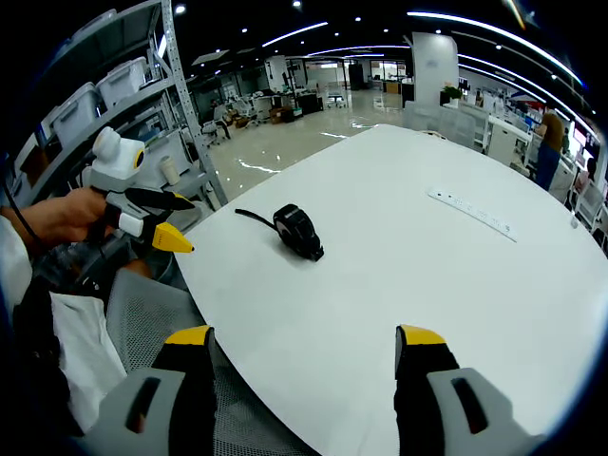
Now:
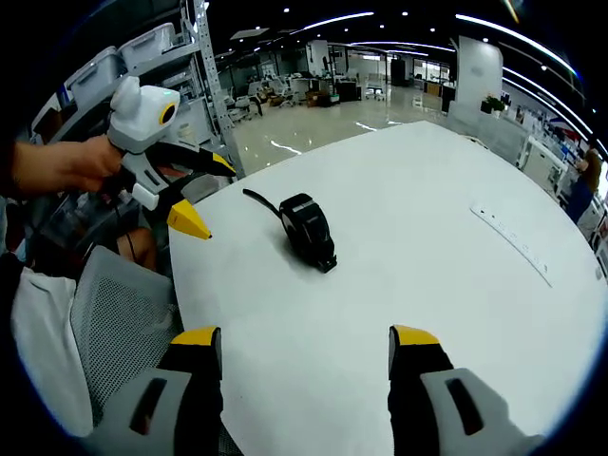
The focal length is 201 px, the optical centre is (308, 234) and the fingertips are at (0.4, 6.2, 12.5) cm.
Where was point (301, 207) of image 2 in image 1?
[291, 214]
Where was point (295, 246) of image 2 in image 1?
[290, 245]
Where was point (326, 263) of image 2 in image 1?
[315, 254]
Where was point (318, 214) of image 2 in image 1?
[304, 216]
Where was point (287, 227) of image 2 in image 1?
[281, 231]
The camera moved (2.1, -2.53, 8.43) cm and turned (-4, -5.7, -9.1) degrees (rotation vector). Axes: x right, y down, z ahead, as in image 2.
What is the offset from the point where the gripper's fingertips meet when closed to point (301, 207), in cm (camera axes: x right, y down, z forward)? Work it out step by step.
Match in image 1: (291, 214)
Lens distortion: small
Without the rotation = (291, 214) rotated by (4, 5.7, 9.1) degrees = (315, 199)
Shift in x = 315 − 301 = 14 px
Pixels from centre = 315 − 308 = 7 px
Depth = (focal length × move right − pixels from centre × move ahead) ÷ shift = (201 × 2.1 − 7 × 8.43) ÷ 14 = (422.1 − 59.01) ÷ 14 = 363.09 ÷ 14 = 25.9 cm
Right of the camera = (x − centre x) × depth ÷ focal length = (301 − 308) × 25.9 ÷ 201 = -0.9 cm
Down from the camera = (y − centre y) × depth ÷ focal length = (207 − 234) × 25.9 ÷ 201 = -3.5 cm
From the fingertips = (right, down, depth) − fingertips = (-0.9, -3.5, 25.9) − (0.4, 6.2, 12.5) = (-1.3, -9.7, 13.4) cm
Would closing now pinch that exact spot? no
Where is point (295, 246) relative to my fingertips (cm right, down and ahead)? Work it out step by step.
Match in image 1: (290, 245)
Lens distortion: small
Without the rotation = (290, 245) rotated by (4, 5.7, 9.1) degrees = (310, 230)
Shift in y = 230 − 246 = -16 px
Pixels from centre = 230 − 234 = -4 px
Depth = (focal length × move down − pixels from centre × move ahead) ÷ shift = (201 × (-2.53) − (-4) × 8.43) ÷ (-16) = (-508.53 − (-33.72)) ÷ (-16) = -474.81 ÷ (-16) = 29.7 cm
Right of the camera = (x − centre x) × depth ÷ focal length = (295 − 308) × 29.7 ÷ 201 = -1.9 cm
Down from the camera = (y − centre y) × depth ÷ focal length = (246 − 234) × 29.7 ÷ 201 = 1.8 cm
From the fingertips = (right, down, depth) − fingertips = (-1.9, 1.8, 29.7) − (0.4, 6.2, 12.5) = (-2.3, -4.4, 17.2) cm
Would closing now pinch that exact spot? no
